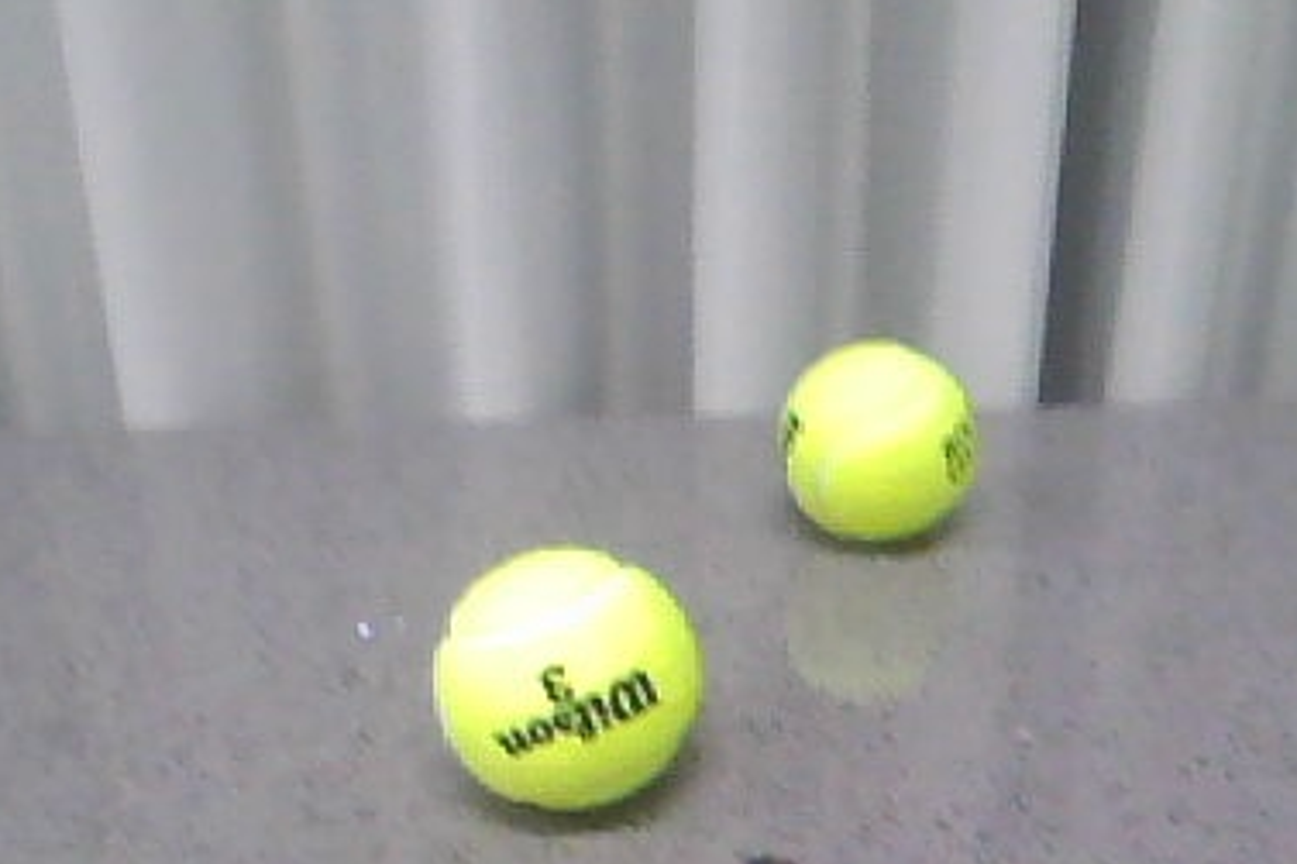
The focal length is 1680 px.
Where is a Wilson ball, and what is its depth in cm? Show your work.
Pixel: (569, 655)
Opposite edges: (435, 679), (703, 679)
Apparent span = 703 - 435 = 268 px
Real span ~ 6.7 cm
Distance = focal length * real span / apparent span = 1680 * 6.7 / 268 = 42.0 cm
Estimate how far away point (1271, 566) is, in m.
0.56
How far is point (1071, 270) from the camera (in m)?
0.70
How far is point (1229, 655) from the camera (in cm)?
51.1
